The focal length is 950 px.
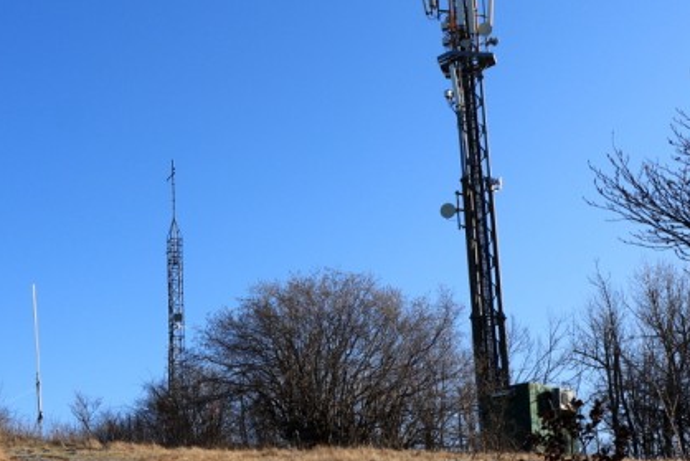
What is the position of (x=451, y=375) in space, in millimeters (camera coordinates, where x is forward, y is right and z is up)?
(36990, 4031, -5670)

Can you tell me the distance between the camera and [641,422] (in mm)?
40384

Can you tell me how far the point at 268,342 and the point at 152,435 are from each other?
593cm

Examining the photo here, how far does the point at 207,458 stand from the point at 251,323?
16645mm

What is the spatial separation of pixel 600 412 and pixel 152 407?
3355 cm

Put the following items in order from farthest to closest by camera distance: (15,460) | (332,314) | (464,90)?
(332,314)
(464,90)
(15,460)

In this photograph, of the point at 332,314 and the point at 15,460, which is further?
the point at 332,314

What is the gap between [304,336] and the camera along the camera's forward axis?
3546 cm

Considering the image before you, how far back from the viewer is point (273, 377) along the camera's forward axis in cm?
3545

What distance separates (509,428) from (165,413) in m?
18.9

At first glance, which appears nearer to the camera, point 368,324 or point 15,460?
point 15,460

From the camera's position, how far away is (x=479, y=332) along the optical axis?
28.3 metres

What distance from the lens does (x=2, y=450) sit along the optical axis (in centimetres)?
1786

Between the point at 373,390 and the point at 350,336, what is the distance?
223cm

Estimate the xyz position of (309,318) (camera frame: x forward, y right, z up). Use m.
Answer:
(35.76, -1.39, -3.35)

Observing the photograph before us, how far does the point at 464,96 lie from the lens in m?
30.0

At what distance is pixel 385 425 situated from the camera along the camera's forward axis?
34.9 meters

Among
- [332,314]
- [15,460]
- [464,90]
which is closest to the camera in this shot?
[15,460]

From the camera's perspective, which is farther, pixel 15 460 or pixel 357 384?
pixel 357 384

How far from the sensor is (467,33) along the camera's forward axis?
30.2 m

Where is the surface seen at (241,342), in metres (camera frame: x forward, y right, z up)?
(36.31, -4.04, -4.38)

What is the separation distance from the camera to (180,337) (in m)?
44.9

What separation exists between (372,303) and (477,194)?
29.8ft
